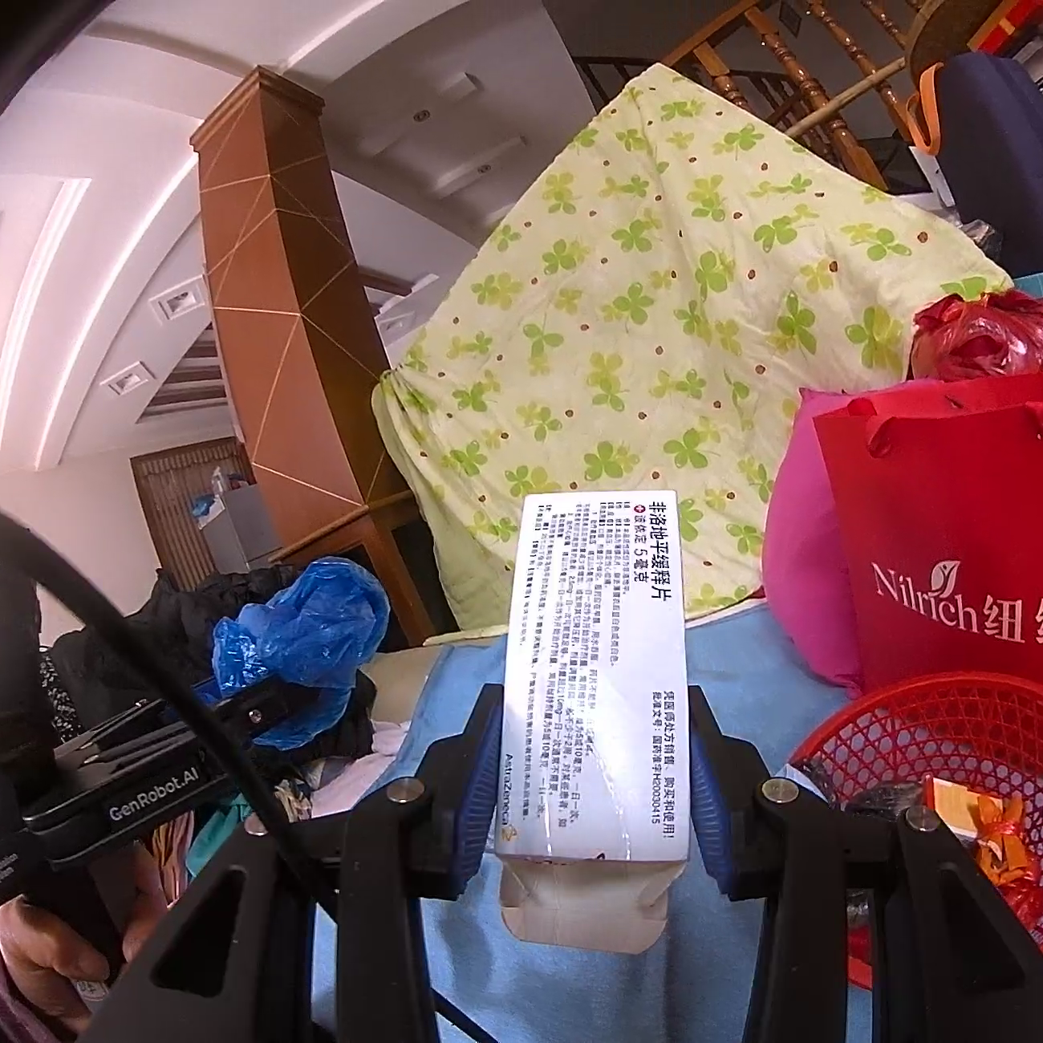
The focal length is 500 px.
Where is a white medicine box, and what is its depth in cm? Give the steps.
Location: (598, 675)
Opposite edges: (505, 677), (687, 677)
Apparent size = 687 − 505 = 182 px
Physical size ≈ 4.2 cm
Distance from the camera = focal length × physical size ÷ apparent size = 500 × 4.2 ÷ 182 = 11.5 cm
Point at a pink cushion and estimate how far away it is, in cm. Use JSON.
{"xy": [807, 562], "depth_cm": 55.8}
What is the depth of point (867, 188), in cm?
54.3
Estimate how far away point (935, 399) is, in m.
0.35
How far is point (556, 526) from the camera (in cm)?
13.4
